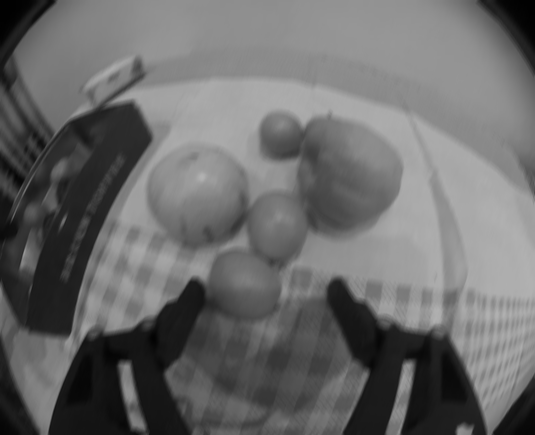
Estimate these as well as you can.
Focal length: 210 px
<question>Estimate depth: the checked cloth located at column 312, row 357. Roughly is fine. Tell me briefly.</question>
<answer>Depth: 10 cm.</answer>
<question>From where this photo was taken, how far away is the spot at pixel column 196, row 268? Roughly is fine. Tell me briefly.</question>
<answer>About 12 cm.</answer>
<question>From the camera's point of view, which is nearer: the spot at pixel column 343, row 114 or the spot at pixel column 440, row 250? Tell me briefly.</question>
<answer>The spot at pixel column 440, row 250, I think.</answer>
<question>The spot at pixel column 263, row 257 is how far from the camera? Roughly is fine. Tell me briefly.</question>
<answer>Somewhere near 11 cm.</answer>
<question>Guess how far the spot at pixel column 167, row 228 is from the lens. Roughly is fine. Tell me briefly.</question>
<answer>11 cm from the camera.</answer>
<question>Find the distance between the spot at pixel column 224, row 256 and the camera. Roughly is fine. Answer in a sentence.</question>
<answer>I'd estimate 10 cm.</answer>
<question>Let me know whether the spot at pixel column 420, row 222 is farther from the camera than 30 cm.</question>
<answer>no</answer>
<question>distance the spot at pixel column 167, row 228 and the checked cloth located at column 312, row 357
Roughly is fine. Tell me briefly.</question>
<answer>About 11 cm, straight-line.</answer>
